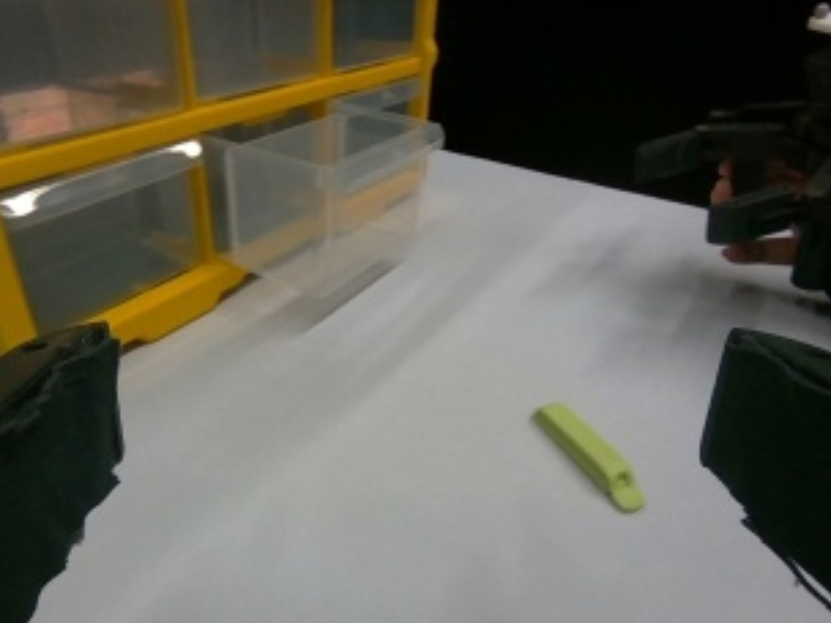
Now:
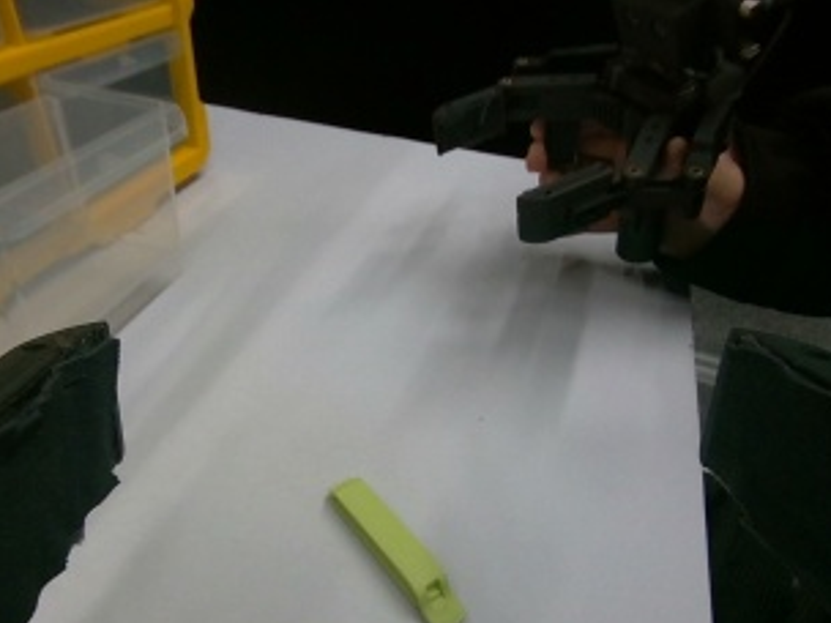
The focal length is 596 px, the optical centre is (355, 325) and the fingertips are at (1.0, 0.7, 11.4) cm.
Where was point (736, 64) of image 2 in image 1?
out of view
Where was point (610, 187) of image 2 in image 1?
[791, 203]
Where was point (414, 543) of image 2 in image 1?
[606, 447]
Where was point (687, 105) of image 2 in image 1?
out of view
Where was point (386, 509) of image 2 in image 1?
[584, 422]
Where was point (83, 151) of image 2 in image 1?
[382, 145]
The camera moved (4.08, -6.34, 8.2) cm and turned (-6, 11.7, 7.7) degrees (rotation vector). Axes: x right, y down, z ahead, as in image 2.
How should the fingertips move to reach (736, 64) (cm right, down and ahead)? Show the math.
Match in image 1: out of view, so can't triangulate
Depth ~ 25.7 cm
Right of the camera ~ 16.6 cm
Down from the camera ~ -11.4 cm
From the fingertips = (right, down, depth) - fingertips = (16.6, -11.4, 25.7) - (1.0, 0.7, 11.4) = (15.6, -12.1, 14.3) cm
Between the fingers? no
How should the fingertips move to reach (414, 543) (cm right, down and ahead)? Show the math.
Match in image 1: (606, 447)
Lens distortion: small
Without the rotation = (606, 447) rotated by (6, -11.7, -7.7) degrees = (479, 353)
Disparity in y = 353 - 543 = -190 px
Pixels from centre = 353 - 325 = 28 px
Depth = (focal length * move down - pixels from centre * move ahead) / disparity = (596 * (-6.34) - 28 * 8.2) / (-190) = (-3778.64 - 229.6) / (-190) = -4008.24 / (-190) = 21.1 cm
Right of the camera = (x - centre x) * depth / focal length = (414 - 355) * 21.1 / 596 = 2.1 cm
Down from the camera = (y - centre y) * depth / focal length = (543 - 325) * 21.1 / 596 = 7.7 cm
From the fingertips = (right, down, depth) - fingertips = (2.1, 7.7, 21.1) - (1.0, 0.7, 11.4) = (1.1, 7.0, 9.7) cm
Between the fingers? no
